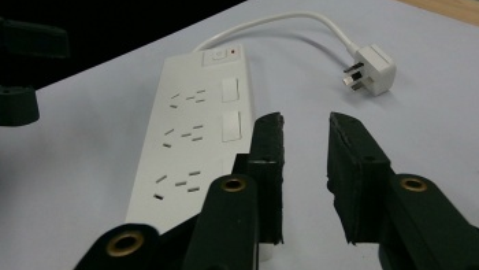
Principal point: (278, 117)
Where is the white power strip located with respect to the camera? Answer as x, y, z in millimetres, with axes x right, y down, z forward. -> (-61, 10, 229)
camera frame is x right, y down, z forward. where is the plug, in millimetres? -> (77, -36, 251)
